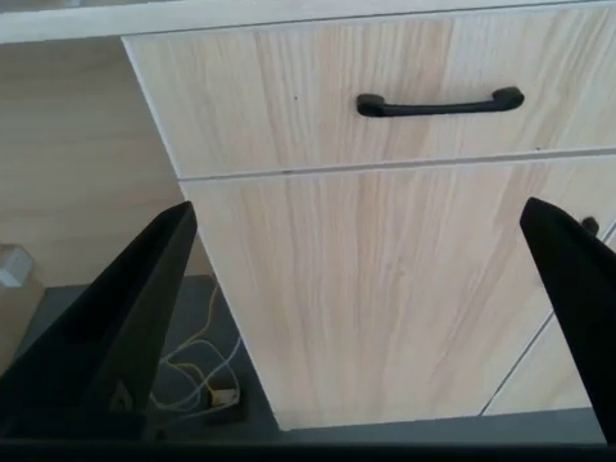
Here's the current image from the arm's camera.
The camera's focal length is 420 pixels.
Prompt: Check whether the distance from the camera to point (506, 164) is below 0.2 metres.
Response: No

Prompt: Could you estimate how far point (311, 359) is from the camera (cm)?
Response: Approx. 66.2 centimetres

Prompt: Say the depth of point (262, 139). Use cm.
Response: Approx. 33.3 centimetres

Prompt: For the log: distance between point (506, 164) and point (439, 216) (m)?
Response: Approx. 0.076 metres

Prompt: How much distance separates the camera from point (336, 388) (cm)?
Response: Approx. 77.5 centimetres

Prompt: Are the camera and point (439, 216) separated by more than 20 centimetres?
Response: Yes

